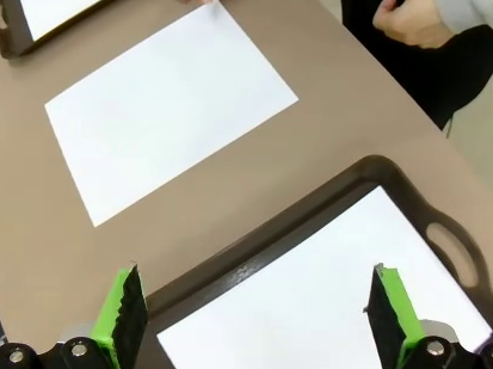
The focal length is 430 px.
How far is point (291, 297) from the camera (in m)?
0.435
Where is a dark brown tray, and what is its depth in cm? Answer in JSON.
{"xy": [16, 42], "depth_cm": 62.4}
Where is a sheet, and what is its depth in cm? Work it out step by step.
Pixel: (196, 85)
Endpoints: (68, 165), (257, 48)
Size in pixels = sqrt((257 - 68)^2 + (165 - 48)^2) = 222 px
True size: about 29.5 cm
Distance = focal length * true size / size in pixels = 430 * 29.5 / 222 = 57.1 cm
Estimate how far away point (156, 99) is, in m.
0.551
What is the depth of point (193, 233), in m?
0.479
